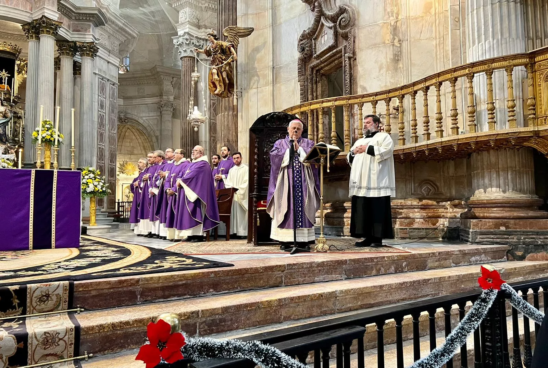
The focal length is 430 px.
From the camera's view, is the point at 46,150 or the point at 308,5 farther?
the point at 308,5

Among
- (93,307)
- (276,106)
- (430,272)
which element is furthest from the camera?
(276,106)

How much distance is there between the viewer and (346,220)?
27.7 ft

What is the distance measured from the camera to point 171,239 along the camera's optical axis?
7.95 meters

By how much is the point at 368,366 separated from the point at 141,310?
5.65ft

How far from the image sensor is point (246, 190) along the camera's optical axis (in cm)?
908

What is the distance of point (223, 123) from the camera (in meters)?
11.2

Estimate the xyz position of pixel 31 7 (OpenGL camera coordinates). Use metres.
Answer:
(-8.19, 5.96, -14.36)

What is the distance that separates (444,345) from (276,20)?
10.5 m

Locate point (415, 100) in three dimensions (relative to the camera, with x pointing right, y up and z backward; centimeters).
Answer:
(252, 149, -758)

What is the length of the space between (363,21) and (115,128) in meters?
13.4

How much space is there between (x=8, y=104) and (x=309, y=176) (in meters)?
14.2

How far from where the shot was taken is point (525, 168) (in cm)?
638

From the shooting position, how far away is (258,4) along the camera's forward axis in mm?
11383

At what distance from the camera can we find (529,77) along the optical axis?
5.88 m

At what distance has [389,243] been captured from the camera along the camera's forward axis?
22.6ft

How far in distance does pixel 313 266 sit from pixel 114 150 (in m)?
16.3

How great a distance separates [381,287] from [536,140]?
3.40 meters

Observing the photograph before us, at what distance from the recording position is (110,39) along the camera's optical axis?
18812mm

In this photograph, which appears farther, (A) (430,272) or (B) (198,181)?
(B) (198,181)

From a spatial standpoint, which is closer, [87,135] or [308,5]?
[308,5]

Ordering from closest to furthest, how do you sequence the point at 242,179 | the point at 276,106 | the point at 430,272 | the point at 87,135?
the point at 430,272 → the point at 242,179 → the point at 276,106 → the point at 87,135

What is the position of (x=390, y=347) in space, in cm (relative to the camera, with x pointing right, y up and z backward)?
(101, -142, -369)
